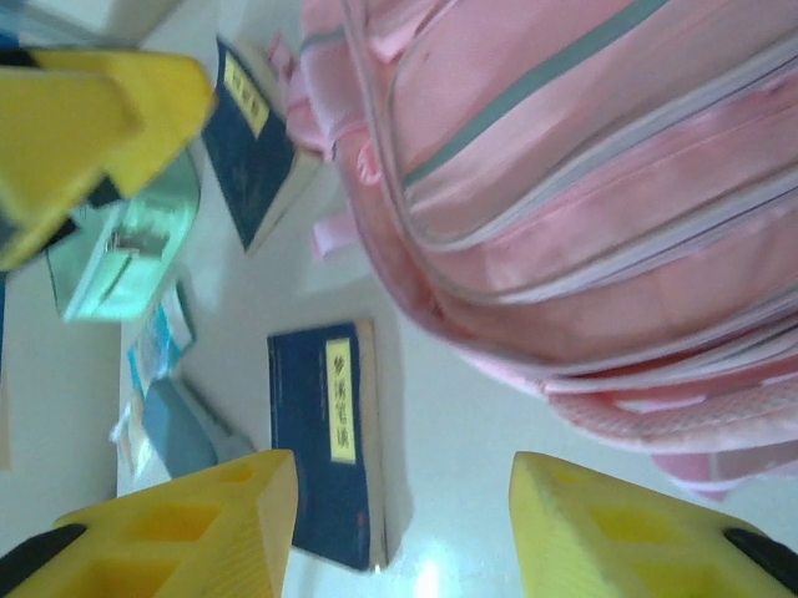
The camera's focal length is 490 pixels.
(1) Quick sanity check: is the yellow cover label at (339, 354) closer than 64 cm to the end effector tips?
Options: No | Yes
Solution: Yes
